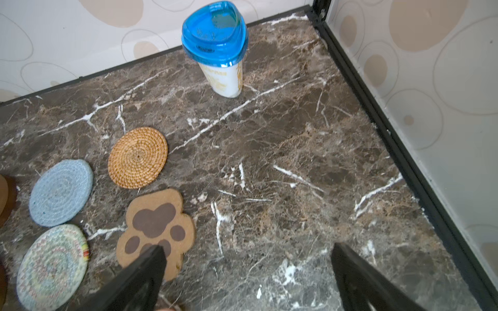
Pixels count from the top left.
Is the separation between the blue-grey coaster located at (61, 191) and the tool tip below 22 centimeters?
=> No
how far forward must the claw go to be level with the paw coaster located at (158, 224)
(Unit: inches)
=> 5.1 inches ahead.
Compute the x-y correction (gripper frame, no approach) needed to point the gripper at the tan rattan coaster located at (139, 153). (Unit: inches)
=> Move 7.7 inches to the left and 1.9 inches down.
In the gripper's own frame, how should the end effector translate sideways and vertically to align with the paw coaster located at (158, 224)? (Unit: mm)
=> Aligning the claw with the paw coaster located at (158, 224) in gripper coordinates takes 138 millimeters to the left and 119 millimeters down.
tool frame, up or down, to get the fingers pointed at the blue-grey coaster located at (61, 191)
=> In the gripper's frame, pointing straight at the blue-grey coaster located at (61, 191) requires the gripper to move down.
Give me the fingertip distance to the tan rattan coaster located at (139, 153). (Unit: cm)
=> 29.2 centimeters in a straight line.
